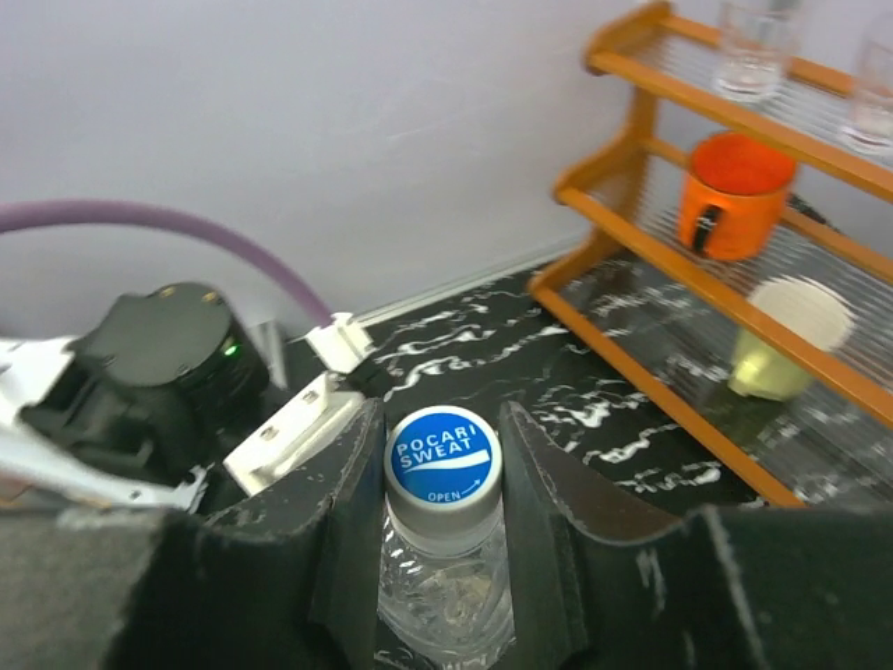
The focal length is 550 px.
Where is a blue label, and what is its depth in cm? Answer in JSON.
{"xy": [441, 457], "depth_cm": 11.7}
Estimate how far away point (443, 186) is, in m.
0.687
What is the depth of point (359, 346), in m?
0.206
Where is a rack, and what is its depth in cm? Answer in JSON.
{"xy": [624, 187], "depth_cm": 65.4}
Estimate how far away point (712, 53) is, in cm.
47.6
